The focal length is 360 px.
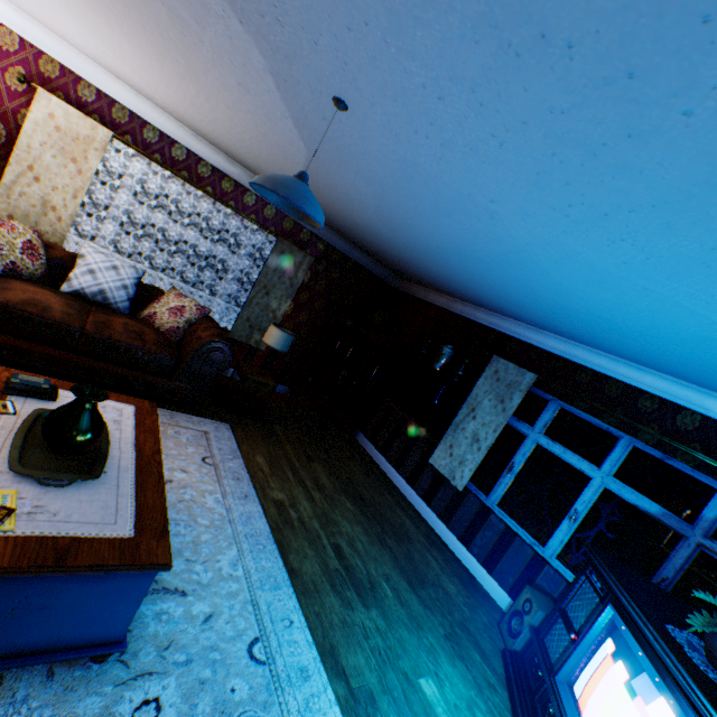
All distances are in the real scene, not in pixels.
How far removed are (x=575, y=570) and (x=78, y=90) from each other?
1214 centimetres

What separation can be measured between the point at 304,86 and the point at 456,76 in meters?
1.12

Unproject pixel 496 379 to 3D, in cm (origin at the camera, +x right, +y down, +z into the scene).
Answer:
(199, 30, 514)

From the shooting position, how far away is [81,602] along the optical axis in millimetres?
1620

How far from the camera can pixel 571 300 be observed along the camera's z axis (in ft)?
10.3

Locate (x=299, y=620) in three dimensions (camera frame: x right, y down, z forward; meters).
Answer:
(-0.43, 1.92, 2.64)

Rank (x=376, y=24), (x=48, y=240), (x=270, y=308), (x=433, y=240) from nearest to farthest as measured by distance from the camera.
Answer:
(x=376, y=24) < (x=433, y=240) < (x=48, y=240) < (x=270, y=308)

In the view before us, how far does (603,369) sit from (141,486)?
4.74 m

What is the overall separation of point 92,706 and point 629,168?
328 centimetres

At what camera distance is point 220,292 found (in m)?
6.00

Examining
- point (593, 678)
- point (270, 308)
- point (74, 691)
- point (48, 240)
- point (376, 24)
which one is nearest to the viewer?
point (376, 24)

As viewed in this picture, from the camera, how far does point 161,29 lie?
7.93ft

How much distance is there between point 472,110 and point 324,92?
3.19 ft

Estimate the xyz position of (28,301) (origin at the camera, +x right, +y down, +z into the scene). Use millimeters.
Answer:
(-3257, -559, 3539)

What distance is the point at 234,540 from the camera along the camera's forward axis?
3.01m

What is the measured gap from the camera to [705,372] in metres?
3.05

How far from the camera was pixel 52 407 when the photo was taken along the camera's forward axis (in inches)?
91.1

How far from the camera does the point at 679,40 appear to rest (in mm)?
901

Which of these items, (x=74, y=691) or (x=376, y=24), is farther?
(x=74, y=691)

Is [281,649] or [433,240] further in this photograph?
[433,240]

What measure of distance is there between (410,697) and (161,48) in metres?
5.14

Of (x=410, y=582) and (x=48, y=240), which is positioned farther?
(x=48, y=240)

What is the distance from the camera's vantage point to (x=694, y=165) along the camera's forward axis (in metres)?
1.21
